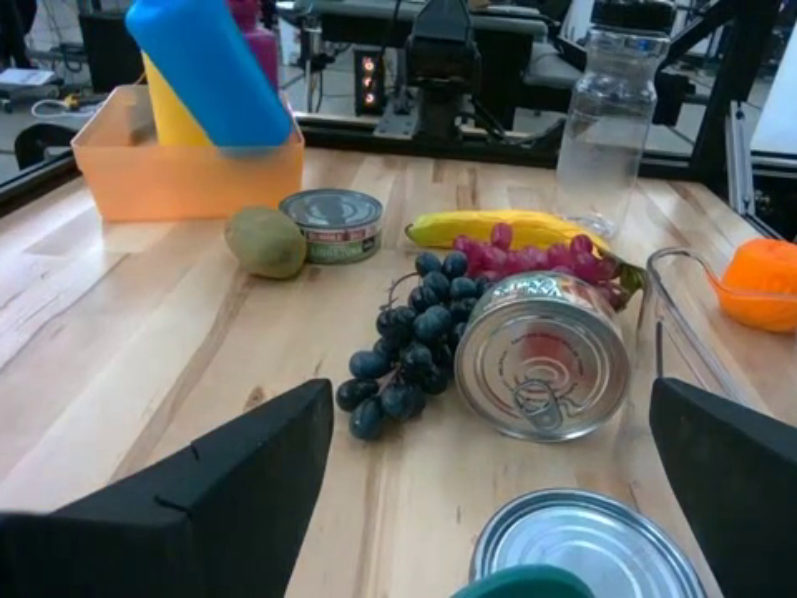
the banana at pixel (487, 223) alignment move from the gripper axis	Right: 23 millimetres; down: 37 millimetres
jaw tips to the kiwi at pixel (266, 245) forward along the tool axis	276 millimetres
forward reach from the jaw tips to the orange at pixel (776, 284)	271 millimetres
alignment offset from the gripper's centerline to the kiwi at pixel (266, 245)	Left: 139 millimetres; down: 35 millimetres
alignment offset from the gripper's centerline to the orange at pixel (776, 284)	Right: 226 millimetres; down: 63 millimetres
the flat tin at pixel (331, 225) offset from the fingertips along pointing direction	314 millimetres
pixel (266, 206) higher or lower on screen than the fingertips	Higher
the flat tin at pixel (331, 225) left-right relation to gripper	Left
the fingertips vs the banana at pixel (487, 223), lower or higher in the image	Lower
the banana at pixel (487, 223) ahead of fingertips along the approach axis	360 millimetres
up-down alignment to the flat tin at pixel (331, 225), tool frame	Down: 29 millimetres
